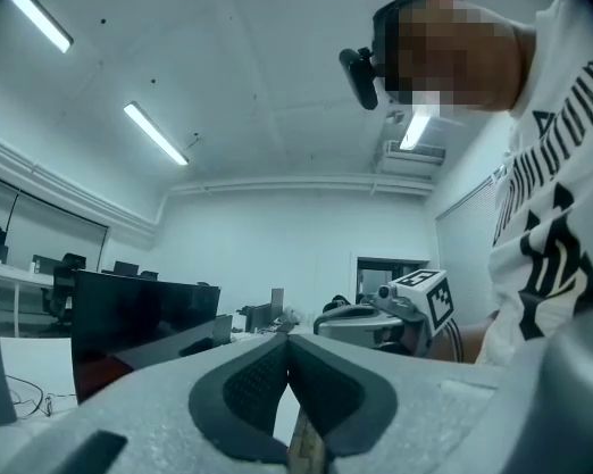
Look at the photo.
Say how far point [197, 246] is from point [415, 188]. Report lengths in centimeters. Just about 402.1 centimeters.
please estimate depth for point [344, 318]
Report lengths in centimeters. Roughly 19.1 centimeters.
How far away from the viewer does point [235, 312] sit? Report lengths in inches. It's 102.5 inches away.
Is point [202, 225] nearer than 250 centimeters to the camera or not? no
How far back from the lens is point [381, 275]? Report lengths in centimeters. Around 277.1 centimeters.
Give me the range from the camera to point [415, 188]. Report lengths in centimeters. About 242.6 centimeters.
